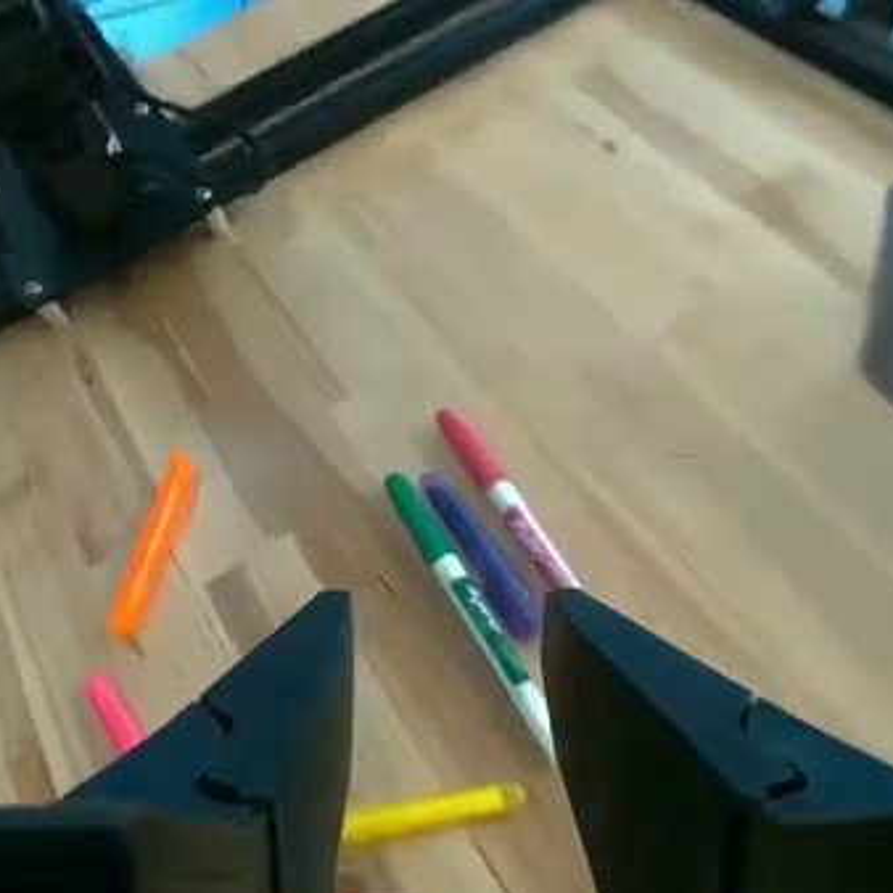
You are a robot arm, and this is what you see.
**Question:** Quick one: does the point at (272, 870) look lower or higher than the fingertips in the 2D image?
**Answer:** lower

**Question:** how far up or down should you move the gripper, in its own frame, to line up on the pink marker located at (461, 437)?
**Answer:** down by 5.9 cm

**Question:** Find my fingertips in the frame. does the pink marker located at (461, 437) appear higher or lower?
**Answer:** higher

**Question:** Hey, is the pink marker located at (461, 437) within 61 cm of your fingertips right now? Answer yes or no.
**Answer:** yes

